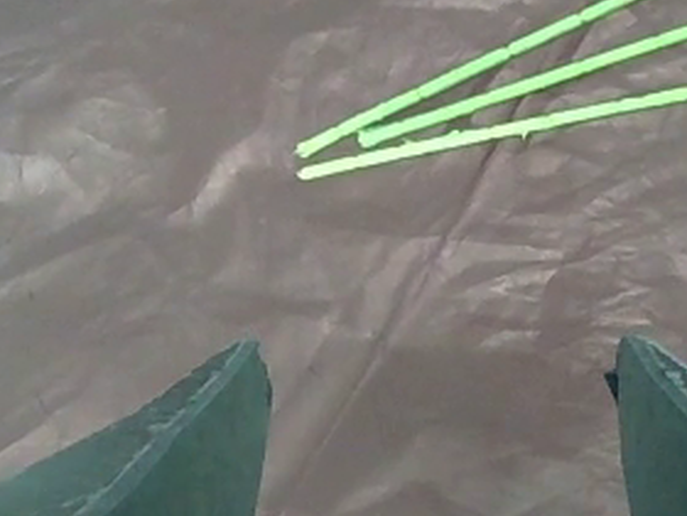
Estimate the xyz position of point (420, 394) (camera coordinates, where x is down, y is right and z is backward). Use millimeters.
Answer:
(50, 29, -350)

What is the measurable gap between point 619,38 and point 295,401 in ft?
0.605

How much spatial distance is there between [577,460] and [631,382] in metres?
0.210

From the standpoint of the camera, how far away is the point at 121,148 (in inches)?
15.46

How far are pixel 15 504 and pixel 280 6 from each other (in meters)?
0.325

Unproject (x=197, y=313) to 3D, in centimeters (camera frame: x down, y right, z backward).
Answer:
(2.1, -5.5, -37.5)

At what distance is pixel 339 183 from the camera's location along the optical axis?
0.373 metres

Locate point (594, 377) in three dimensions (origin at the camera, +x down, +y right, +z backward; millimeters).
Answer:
(43, 91, -338)

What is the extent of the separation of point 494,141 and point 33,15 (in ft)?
0.657

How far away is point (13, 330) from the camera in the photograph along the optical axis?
39.0 centimetres

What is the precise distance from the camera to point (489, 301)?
1.155 ft

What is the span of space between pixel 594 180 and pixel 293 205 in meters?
0.116

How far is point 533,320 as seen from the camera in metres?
0.347

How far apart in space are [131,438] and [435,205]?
0.267 m

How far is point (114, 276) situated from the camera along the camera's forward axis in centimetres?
38.5

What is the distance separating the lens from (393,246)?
0.364m

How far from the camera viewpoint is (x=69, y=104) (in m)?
0.401

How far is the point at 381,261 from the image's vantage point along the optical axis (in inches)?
14.31
